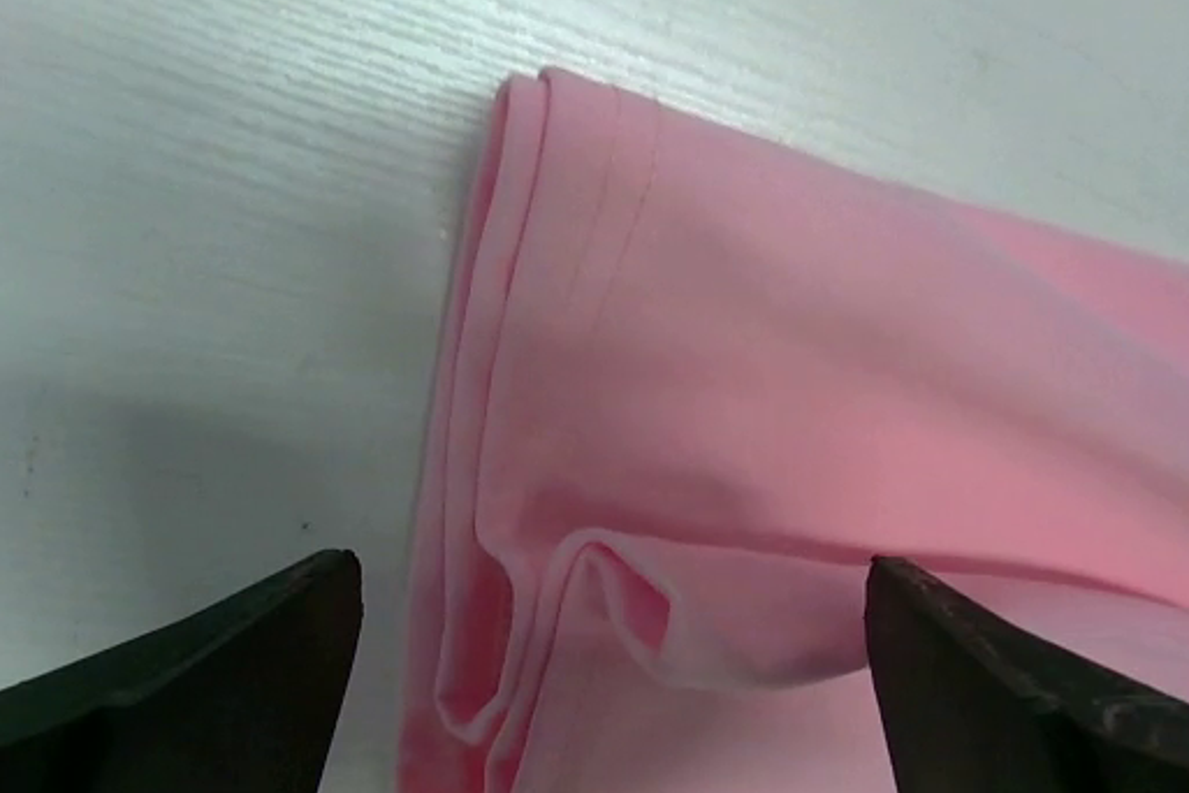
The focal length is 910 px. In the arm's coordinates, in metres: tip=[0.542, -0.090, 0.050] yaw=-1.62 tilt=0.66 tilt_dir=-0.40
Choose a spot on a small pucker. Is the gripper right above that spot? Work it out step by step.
Small pucker: pixel (640, 608)
Spot straight below the gripper: (584, 536)
Gap right in the picture ~ 0.009 m
Gap up in the picture ~ -0.013 m
Picture right, in the arm's axes = (cos(yaw), sin(yaw)) = (cos(-1.62), sin(-1.62)) = (-0.049, -0.999)
Picture up, in the arm's axes = (-sin(yaw), cos(yaw)) = (0.999, -0.049)
Move = gap right * picture right + gap up * picture up = 0.009 * (-0.049, -0.999) + (-0.013) * (0.999, -0.049) = (-0.013, -0.008) m
Goal = tip + move = (0.542, -0.090) + (-0.013, -0.008) = (0.529, -0.098) m
Distance to move = sqrt((-0.013)**2 + (-0.008)**2) = 0.015 m
Lined up (within 0.02 m)? 0.015 < 0.02, so yes
